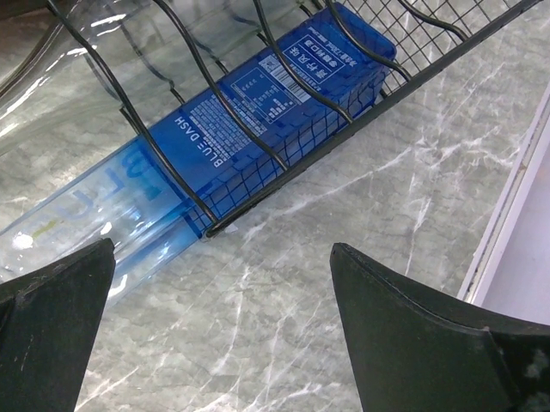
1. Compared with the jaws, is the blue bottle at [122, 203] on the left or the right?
left
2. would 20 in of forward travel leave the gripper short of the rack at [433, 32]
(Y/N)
N
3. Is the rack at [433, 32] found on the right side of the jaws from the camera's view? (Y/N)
Y
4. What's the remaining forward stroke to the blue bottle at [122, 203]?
0.057 m
